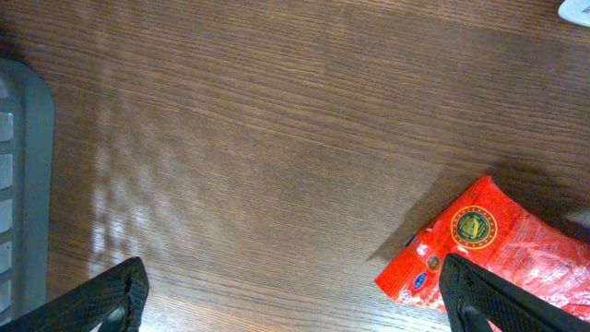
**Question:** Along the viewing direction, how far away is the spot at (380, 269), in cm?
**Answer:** around 25.3cm

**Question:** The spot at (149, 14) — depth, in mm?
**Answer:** around 240mm

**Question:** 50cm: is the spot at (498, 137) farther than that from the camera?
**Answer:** no

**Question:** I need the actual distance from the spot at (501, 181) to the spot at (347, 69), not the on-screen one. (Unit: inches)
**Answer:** around 5.7in

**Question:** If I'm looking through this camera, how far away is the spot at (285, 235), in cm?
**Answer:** around 25.9cm

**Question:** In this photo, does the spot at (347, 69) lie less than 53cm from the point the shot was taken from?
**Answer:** yes

